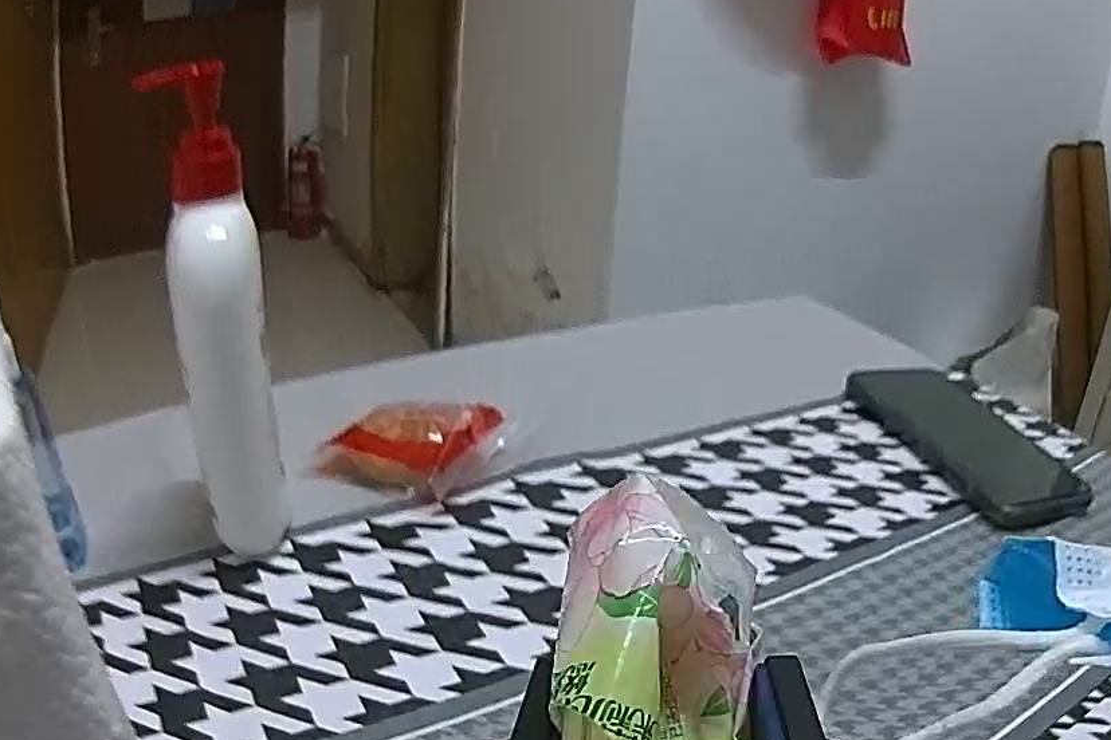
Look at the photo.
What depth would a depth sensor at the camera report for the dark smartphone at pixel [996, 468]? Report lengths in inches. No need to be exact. 17
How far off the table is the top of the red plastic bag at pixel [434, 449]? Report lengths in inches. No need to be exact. 1
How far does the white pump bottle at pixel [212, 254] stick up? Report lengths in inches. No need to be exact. 6
